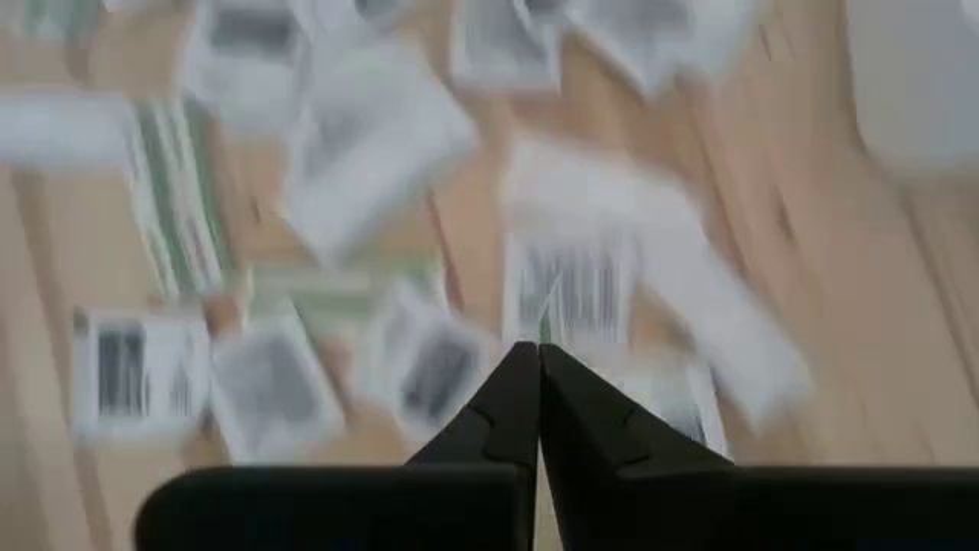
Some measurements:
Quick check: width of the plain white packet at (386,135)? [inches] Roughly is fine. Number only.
3

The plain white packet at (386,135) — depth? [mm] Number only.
216

